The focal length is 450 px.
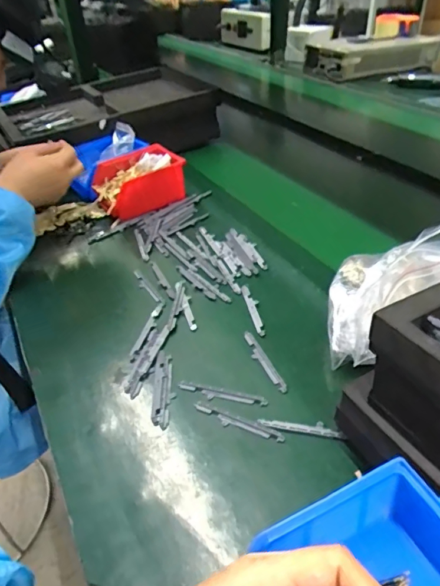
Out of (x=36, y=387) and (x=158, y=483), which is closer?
(x=158, y=483)

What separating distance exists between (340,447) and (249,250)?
0.323 meters

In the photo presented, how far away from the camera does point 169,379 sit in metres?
0.478

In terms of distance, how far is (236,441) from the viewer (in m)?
0.413

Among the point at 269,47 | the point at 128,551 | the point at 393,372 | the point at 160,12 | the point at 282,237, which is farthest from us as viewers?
the point at 160,12

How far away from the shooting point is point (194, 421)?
1.429 feet

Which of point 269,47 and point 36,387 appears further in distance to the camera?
point 269,47

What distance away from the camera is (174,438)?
423 mm

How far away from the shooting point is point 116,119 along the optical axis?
843 mm

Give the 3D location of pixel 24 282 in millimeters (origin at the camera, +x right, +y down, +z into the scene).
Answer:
(-290, -15, 668)

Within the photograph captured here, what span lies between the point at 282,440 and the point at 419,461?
126mm

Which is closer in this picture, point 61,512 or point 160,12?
point 61,512

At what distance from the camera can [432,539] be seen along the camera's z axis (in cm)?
31.2

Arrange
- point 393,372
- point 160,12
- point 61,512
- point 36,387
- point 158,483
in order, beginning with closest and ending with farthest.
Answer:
point 393,372 → point 158,483 → point 36,387 → point 61,512 → point 160,12

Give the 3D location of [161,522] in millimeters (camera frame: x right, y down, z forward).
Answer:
(-47, 183, 361)

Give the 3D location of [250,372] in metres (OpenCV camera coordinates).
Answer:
(0.033, 0.084, 0.480)

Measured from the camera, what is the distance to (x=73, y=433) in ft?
1.422

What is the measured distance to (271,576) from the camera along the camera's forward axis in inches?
8.18

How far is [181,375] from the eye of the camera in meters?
0.479

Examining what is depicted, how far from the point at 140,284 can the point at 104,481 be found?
282 millimetres

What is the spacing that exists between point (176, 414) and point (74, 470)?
104mm

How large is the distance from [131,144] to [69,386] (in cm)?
49.7

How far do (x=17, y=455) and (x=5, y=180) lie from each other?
44.2 centimetres
